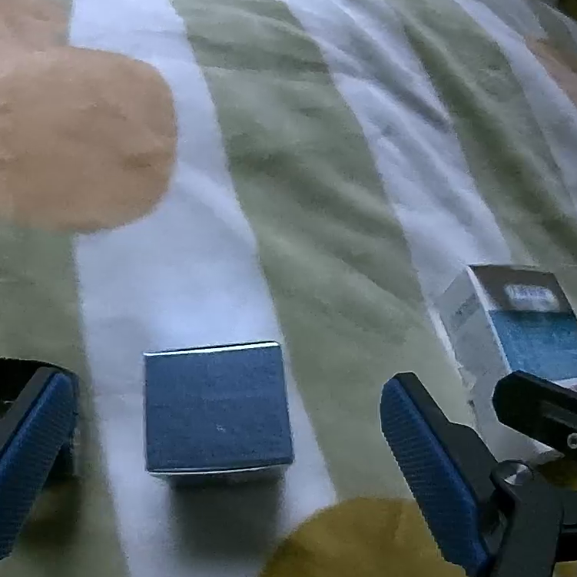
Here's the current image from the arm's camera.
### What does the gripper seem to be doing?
Reaching to pick up a box

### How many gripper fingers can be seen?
Two

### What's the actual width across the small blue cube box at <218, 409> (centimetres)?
about 3.9 cm

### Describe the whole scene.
A gripper with blue pads is open above a striped cloth in green and white with rounded orange and yellow shapes. A small dark blue box sits between its fingers, and a white and blue box is partly hidden on the right. The light is dim and the cloth is slightly wrinkled.

